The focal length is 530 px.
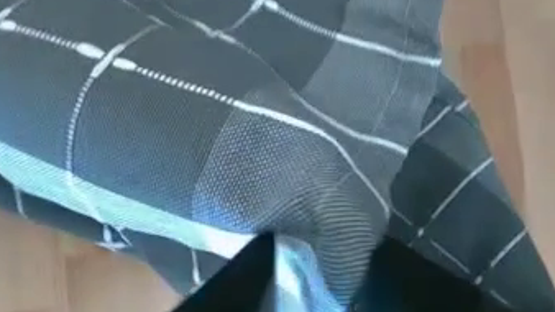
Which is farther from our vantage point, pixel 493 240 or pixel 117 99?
pixel 493 240

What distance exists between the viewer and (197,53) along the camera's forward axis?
0.135m

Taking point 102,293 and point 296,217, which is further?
point 102,293

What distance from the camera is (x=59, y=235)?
0.222 m

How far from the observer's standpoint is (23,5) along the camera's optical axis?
0.148m

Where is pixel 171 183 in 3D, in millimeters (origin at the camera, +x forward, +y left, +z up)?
(118, 24, -6)

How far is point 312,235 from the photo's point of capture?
0.335 feet

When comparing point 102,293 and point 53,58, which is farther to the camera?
point 102,293

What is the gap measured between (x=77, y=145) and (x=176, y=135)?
0.028 m

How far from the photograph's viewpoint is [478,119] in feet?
0.877

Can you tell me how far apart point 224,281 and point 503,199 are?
7.77 inches

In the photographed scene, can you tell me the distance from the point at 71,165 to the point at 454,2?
8.48 inches

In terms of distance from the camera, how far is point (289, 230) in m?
0.104

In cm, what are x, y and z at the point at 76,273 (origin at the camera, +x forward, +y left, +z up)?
(22.1, 8.4, -4.9)

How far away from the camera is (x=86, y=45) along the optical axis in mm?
138

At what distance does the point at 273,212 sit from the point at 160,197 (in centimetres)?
3.0

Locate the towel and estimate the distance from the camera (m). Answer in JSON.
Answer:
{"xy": [312, 260], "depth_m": 0.103}

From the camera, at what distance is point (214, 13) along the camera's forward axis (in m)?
0.202
